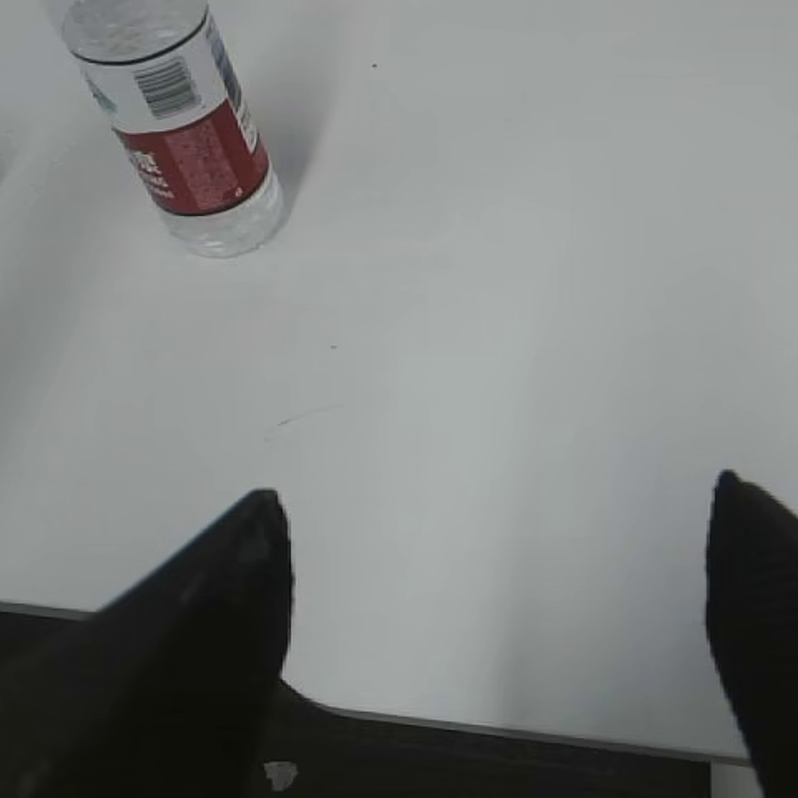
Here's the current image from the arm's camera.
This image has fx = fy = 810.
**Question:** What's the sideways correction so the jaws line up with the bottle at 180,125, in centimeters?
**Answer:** 13.6 centimeters to the left

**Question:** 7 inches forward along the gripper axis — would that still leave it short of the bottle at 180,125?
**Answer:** yep

